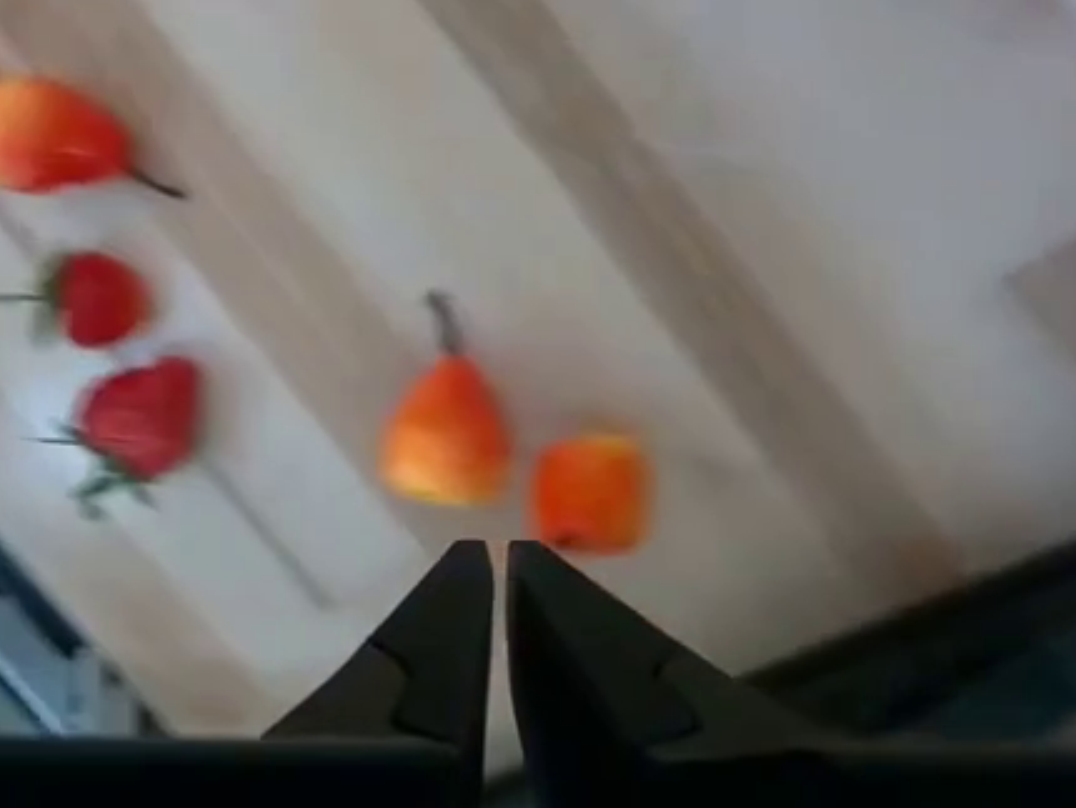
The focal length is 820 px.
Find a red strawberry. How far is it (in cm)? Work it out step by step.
Pixel: (133, 429)
Edges: (115, 374), (150, 481)
Span in the image = sqrt((150 - 115)^2 + (481 - 374)^2) = 113 px
Physical span ≈ 3.0 cm
Depth = focal length * physical span / span in the image = 820 * 3.0 / 113 = 21.8 cm
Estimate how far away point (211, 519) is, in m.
0.252
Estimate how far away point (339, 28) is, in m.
0.182
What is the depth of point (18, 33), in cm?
21.0
